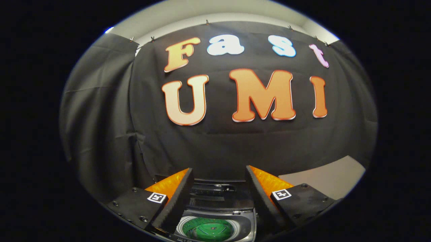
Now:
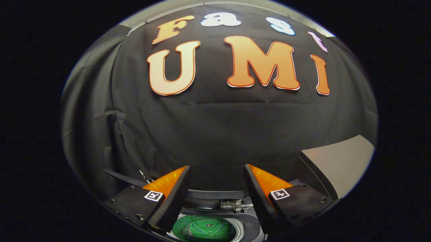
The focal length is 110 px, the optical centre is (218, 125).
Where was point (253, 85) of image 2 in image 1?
[253, 119]
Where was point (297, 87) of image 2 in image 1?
[293, 116]
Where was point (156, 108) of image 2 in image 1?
[173, 134]
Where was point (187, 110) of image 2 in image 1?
[199, 138]
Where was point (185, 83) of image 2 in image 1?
[198, 116]
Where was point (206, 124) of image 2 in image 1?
[215, 149]
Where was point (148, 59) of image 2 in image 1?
[163, 89]
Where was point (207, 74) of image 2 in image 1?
[216, 109]
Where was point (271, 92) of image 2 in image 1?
[269, 123]
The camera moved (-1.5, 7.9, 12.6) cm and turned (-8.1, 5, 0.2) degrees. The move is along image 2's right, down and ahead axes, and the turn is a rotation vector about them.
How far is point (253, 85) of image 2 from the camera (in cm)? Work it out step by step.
Match in image 1: (253, 119)
Lens distortion: too large to triangulate
Depth ≈ 43.7 cm
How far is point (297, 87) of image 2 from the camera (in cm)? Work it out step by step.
Match in image 1: (293, 116)
Lens distortion: too large to triangulate
Depth ≈ 40.8 cm
